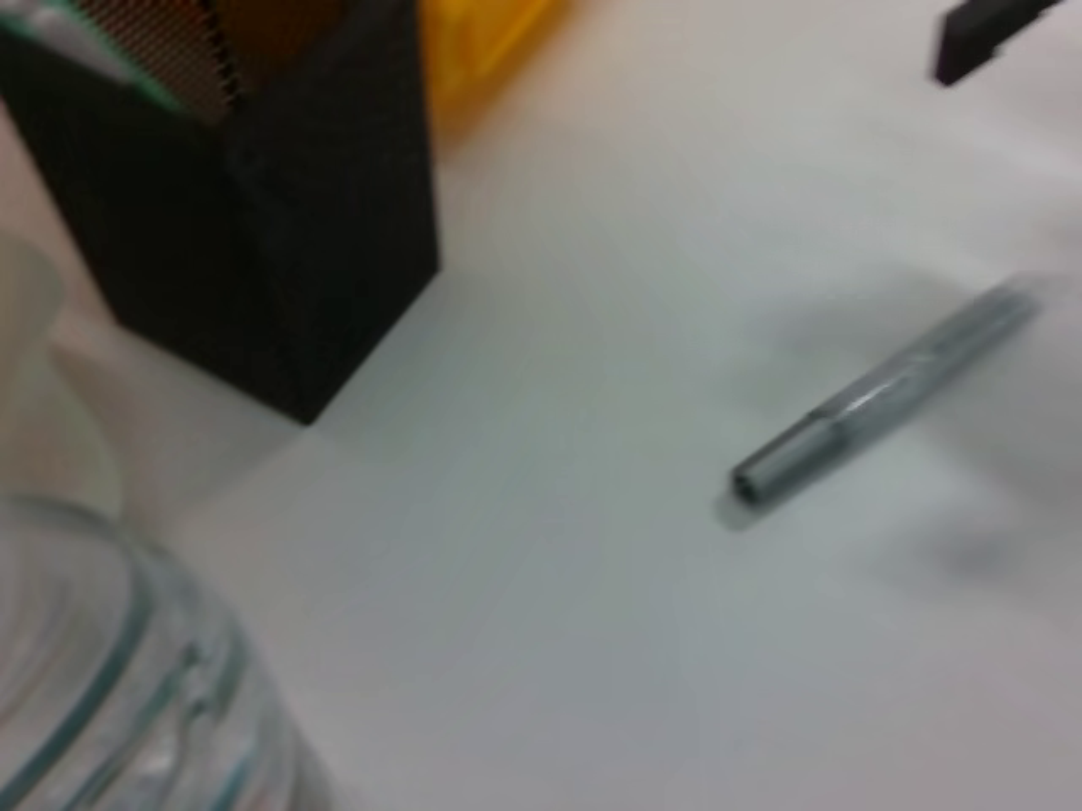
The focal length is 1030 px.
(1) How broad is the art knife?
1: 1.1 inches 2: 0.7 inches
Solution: 2
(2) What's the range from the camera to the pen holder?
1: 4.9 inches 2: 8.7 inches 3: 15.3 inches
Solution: 2
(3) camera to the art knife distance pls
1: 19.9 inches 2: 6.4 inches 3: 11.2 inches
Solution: 3
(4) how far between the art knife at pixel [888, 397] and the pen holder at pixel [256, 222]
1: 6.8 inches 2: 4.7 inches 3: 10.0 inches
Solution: 1
